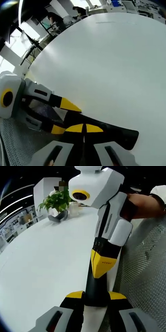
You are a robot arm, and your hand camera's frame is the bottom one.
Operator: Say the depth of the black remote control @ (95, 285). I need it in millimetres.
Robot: 110 millimetres.
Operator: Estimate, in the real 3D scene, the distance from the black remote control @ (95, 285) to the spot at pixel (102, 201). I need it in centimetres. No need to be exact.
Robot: 14 centimetres.
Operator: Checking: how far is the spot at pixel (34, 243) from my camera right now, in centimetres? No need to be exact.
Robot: 33 centimetres.
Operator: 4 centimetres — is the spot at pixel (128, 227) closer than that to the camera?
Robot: No.
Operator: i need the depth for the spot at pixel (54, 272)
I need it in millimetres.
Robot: 172 millimetres.
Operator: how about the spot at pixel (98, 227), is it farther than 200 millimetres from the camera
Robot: No.
